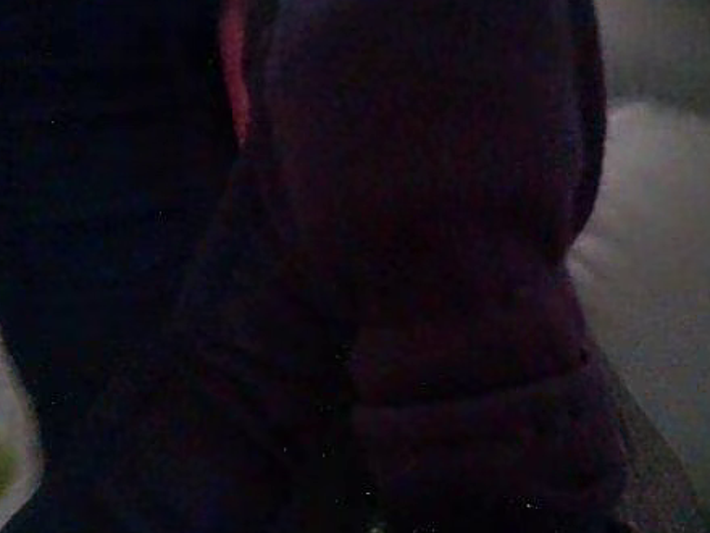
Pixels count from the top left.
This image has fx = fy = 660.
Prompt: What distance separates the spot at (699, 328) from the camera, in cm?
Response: 31.0 cm.

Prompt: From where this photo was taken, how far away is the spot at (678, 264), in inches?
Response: 12.4 in.

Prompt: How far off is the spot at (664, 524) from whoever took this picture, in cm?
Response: 6.0 cm.

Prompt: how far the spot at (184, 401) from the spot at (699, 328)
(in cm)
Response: 29.1 cm.

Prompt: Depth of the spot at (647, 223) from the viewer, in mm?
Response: 321 mm.

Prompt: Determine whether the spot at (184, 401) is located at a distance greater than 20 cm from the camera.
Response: Nope.

